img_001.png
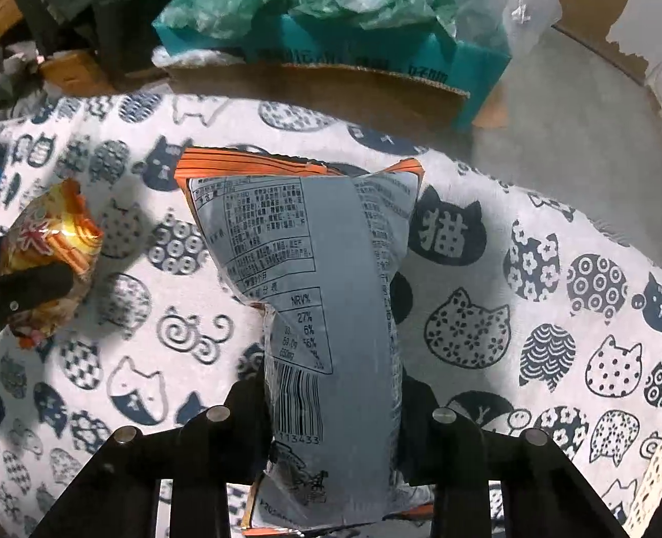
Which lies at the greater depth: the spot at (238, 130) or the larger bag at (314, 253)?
The spot at (238, 130).
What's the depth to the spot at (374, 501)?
Around 68 mm.
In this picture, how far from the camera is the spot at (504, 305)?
Around 133 mm.
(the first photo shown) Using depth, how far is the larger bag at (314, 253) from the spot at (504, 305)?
Around 108 mm.
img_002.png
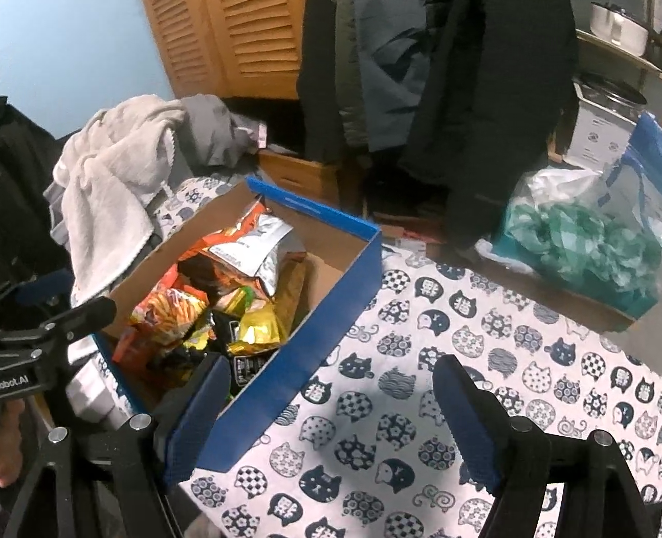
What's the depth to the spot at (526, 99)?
Around 336 mm.
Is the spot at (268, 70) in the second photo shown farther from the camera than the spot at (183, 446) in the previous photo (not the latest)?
Yep.
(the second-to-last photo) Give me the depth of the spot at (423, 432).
Around 68 mm.
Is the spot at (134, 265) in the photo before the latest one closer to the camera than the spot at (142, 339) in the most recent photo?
Yep.
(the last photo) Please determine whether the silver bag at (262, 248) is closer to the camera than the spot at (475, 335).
Yep.
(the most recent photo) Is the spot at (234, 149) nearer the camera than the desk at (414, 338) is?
Nope.
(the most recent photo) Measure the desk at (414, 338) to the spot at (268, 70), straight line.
Around 769 mm.
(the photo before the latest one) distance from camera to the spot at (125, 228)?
Around 159 mm.
